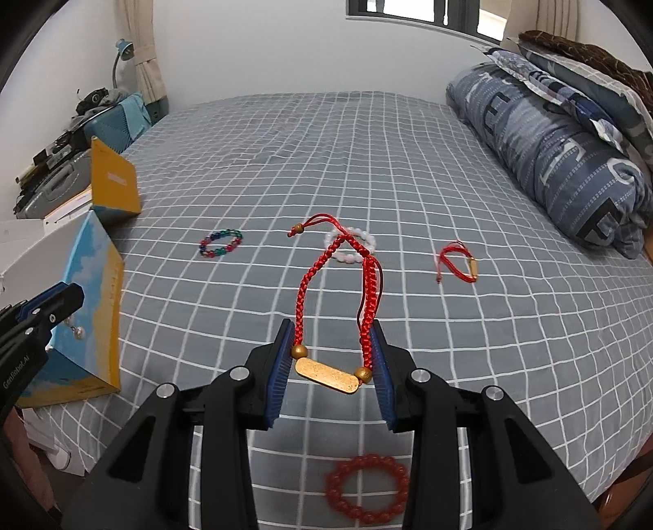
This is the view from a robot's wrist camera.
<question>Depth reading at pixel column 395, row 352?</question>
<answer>0.090 meters</answer>
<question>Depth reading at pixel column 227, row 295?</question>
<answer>0.287 meters</answer>
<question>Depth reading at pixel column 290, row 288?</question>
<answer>0.297 meters</answer>
